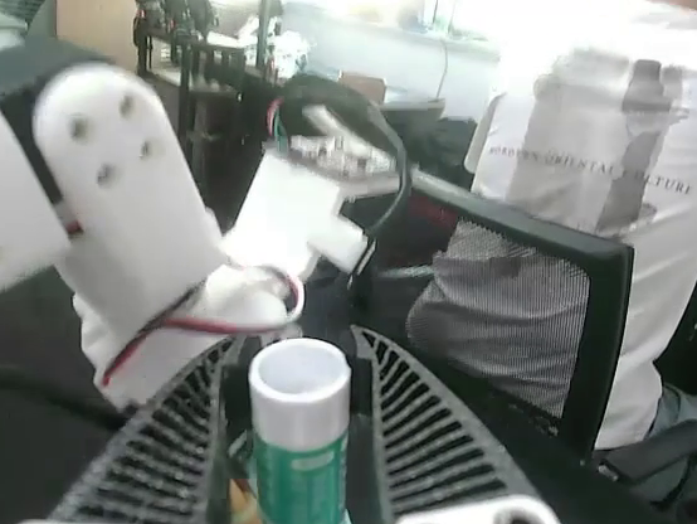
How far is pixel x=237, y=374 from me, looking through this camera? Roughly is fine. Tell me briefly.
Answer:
It's roughly 12 cm from the lens.
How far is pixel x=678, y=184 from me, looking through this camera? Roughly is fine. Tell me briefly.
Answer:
It's roughly 58 cm from the lens.
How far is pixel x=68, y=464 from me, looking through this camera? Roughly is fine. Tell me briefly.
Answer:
It's roughly 39 cm from the lens.
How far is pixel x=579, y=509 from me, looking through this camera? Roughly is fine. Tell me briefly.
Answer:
It's roughly 45 cm from the lens.
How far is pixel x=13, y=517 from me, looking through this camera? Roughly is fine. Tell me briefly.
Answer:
It's roughly 35 cm from the lens.
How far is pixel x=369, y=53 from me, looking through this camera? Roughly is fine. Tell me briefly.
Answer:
It's roughly 246 cm from the lens.
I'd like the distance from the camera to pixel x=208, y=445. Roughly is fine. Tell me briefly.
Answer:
About 10 cm from the camera.
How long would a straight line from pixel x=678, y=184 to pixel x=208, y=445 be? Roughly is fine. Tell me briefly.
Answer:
Roughly 61 cm.
